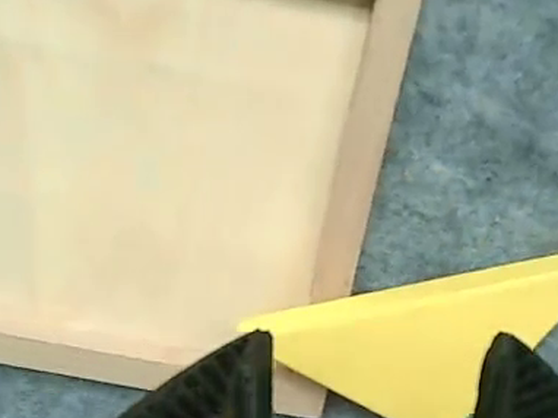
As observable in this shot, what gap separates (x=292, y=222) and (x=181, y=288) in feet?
0.117

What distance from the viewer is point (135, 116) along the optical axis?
16.4 cm

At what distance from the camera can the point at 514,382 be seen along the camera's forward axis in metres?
0.107

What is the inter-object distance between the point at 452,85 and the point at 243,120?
0.051 metres

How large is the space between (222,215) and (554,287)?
8.5cm

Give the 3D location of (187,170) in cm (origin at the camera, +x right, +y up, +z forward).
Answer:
(-2.3, 1.0, 16.7)

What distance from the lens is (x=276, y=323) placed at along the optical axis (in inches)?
6.51

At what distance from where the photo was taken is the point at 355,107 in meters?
0.151

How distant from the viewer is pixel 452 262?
0.557 feet

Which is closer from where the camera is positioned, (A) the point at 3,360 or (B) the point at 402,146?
(B) the point at 402,146

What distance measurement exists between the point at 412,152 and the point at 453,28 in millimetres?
30

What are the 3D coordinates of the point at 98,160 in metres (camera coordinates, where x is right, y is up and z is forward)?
(-0.045, 0.012, 0.169)

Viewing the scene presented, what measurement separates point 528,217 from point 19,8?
0.132m

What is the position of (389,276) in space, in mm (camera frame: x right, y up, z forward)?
(29, -18, 173)

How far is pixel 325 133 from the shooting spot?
0.160 m

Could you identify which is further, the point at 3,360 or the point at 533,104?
the point at 3,360

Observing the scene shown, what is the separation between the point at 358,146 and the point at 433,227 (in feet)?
0.103

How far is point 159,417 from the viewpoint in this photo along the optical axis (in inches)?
3.91

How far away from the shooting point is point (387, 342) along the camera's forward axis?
0.164 m

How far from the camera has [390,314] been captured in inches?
6.34

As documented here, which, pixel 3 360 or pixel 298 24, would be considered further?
pixel 3 360
